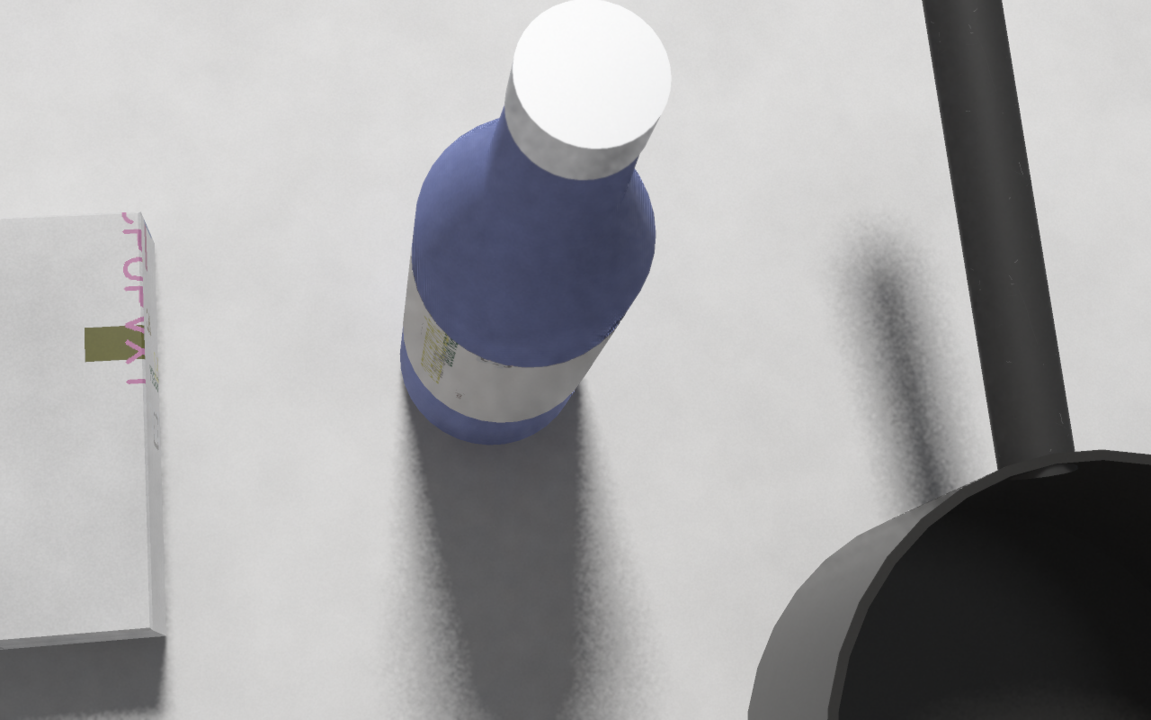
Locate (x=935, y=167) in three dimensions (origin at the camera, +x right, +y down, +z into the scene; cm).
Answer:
(13.0, -6.9, 54.4)

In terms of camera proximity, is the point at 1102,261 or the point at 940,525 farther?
the point at 1102,261

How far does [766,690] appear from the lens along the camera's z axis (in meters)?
0.472

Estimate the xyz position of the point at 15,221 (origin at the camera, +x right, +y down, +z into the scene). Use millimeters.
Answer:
(-171, -42, 459)

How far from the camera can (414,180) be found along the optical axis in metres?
0.515

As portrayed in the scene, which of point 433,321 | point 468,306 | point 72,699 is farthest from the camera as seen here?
point 72,699

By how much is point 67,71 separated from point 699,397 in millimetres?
239

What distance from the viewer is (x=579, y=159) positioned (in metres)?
0.285

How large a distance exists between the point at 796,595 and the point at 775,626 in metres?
0.012

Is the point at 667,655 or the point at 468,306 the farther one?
the point at 667,655

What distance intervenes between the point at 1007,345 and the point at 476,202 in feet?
0.564

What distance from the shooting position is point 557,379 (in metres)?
0.410

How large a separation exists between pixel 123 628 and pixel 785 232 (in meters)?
0.256

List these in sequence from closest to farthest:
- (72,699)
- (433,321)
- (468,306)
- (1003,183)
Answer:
(468,306) → (433,321) → (1003,183) → (72,699)

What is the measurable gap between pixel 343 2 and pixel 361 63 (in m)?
0.024

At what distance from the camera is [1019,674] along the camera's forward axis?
1.644 feet

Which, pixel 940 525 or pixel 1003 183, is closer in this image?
pixel 1003 183

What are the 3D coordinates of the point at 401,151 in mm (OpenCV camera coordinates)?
(-60, -71, 517)

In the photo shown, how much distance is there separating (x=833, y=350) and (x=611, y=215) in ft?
0.691

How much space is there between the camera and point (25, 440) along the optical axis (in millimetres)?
445

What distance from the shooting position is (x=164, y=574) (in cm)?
47.2

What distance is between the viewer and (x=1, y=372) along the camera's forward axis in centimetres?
44.9

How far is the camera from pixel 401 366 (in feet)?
1.623
